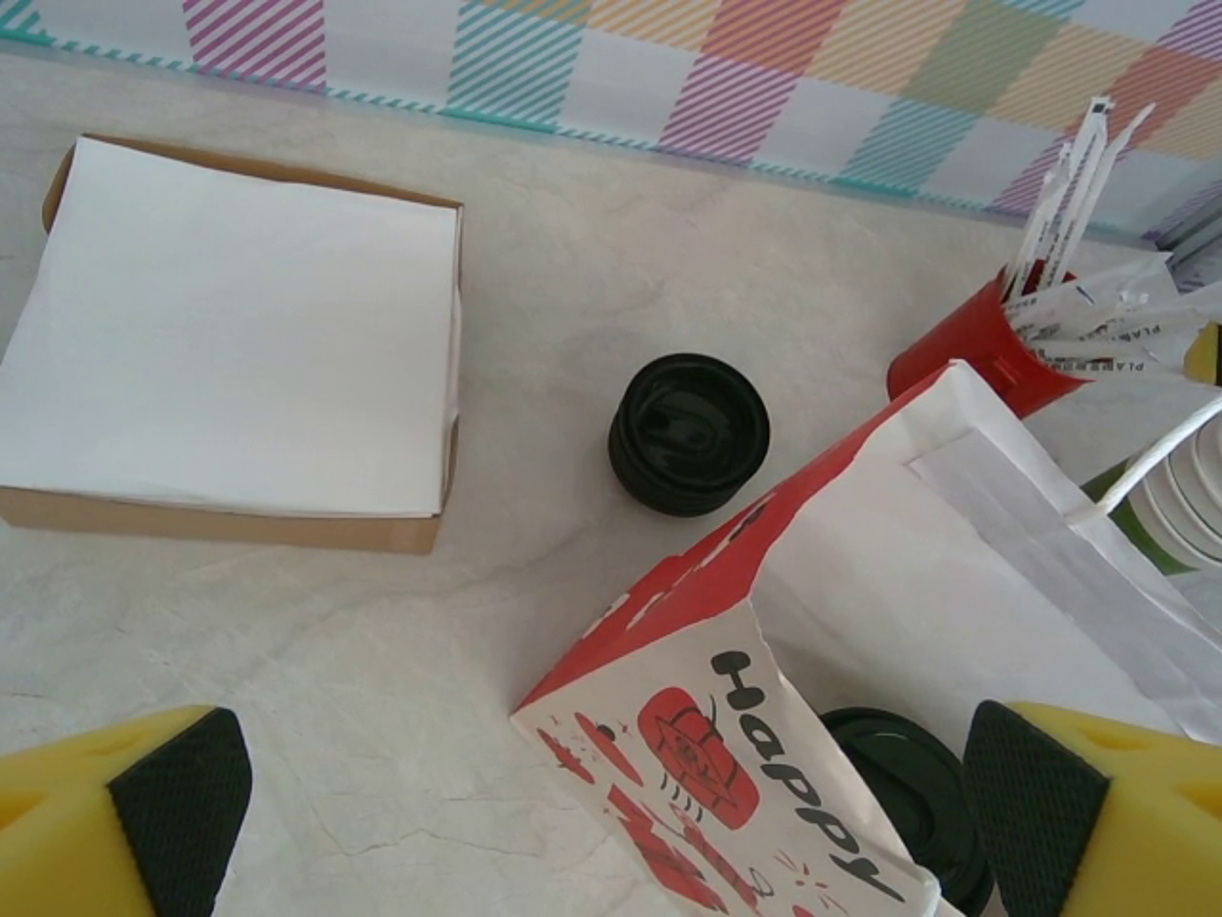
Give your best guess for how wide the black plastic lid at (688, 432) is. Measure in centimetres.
10 cm
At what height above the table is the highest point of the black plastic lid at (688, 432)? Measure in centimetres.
6 cm
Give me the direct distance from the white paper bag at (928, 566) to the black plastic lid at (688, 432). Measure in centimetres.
19 cm
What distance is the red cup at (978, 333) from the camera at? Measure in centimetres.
49 cm
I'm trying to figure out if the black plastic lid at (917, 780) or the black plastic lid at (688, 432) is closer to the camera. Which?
the black plastic lid at (917, 780)
